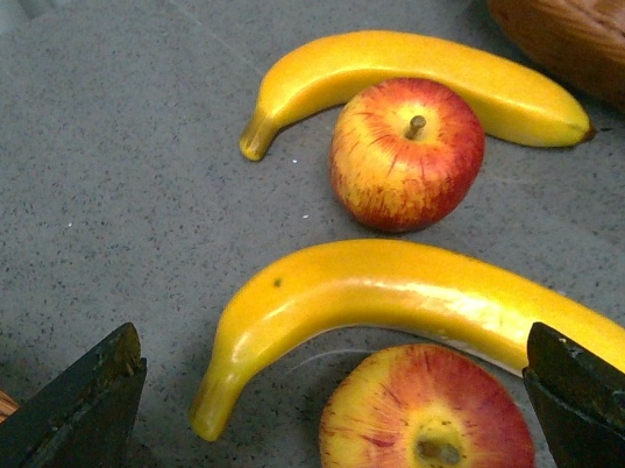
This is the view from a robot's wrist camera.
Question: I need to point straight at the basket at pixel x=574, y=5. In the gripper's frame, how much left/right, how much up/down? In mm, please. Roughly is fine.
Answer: right 144 and up 52

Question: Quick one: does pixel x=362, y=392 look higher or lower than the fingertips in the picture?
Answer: lower

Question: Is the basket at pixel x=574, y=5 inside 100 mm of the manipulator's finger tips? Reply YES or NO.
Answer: NO

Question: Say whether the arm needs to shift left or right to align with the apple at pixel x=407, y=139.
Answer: right

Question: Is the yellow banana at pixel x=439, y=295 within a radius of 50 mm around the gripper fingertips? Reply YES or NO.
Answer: NO

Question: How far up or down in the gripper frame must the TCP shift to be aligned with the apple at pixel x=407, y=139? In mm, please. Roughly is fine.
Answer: up 2

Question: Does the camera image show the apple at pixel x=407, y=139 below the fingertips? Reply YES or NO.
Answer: NO

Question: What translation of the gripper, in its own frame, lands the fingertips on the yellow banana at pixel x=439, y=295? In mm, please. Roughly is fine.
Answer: right 56, down 49 and forward 76

